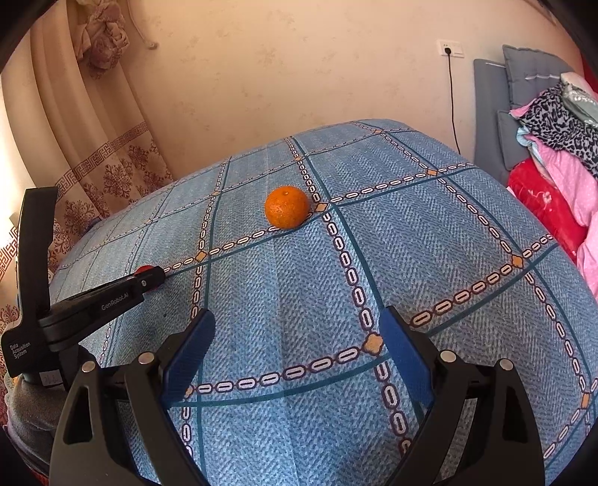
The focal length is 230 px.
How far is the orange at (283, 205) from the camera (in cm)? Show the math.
True span: about 3.8 cm
Endpoints: (267, 197), (306, 217)
Apparent span = sqrt((306 - 267)^2 + (217 - 197)^2) = 44 px
Distance = focal length * true span / apparent span = 230 * 3.8 / 44 = 19.9 cm
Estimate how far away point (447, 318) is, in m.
0.105
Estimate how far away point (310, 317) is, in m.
0.140
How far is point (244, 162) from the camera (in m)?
0.372
